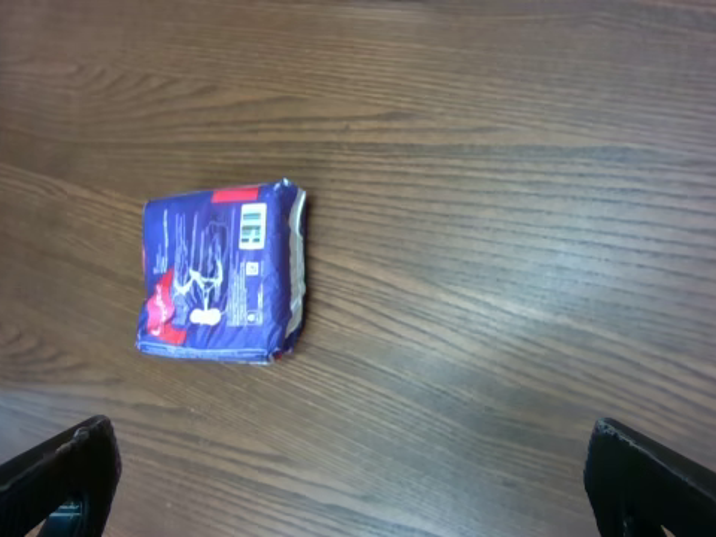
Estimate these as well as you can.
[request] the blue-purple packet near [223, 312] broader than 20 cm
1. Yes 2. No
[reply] 2.
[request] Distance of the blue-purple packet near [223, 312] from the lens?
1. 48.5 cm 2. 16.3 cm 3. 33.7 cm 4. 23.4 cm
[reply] 3.
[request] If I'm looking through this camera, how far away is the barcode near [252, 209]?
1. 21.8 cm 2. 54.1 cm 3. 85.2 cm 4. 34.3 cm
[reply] 4.
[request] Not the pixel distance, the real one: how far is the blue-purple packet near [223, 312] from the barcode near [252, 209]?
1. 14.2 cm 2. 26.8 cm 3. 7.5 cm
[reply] 3.
